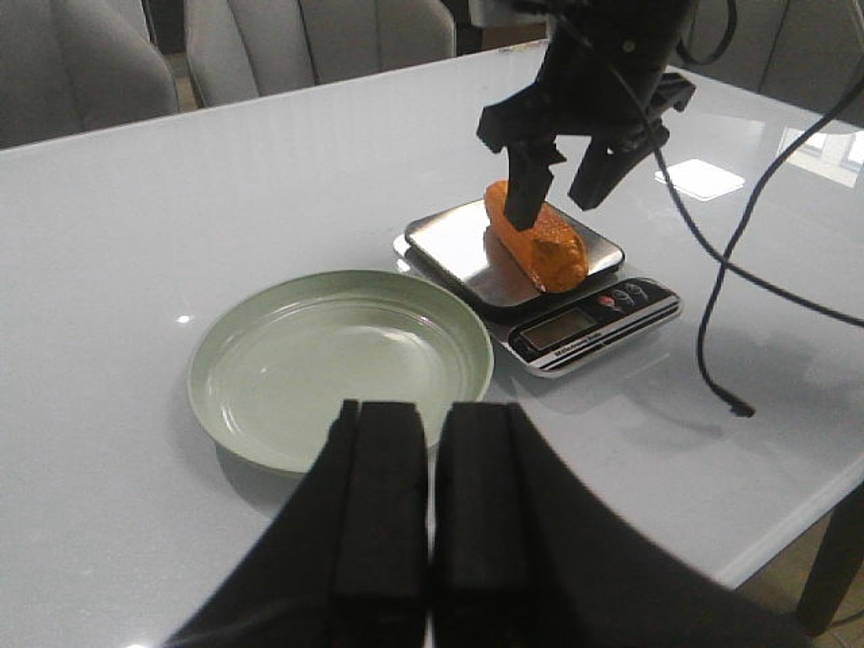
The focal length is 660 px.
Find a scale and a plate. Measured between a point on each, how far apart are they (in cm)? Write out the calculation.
Scale: at (550, 331), depth: about 46.5 cm
Plate: at (319, 340), depth: about 48.0 cm
Offset across the image: about 16.5 cm
Depth offset = 48.0 - 46.5 = 1.5 cm
Distance = sqrt(offset across the image^2 + depth offset^2) = sqrt(16.5^2 + 1.5^2) = 16.6 cm
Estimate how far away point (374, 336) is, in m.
0.484
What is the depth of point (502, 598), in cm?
7.7
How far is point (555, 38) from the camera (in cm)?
38.3
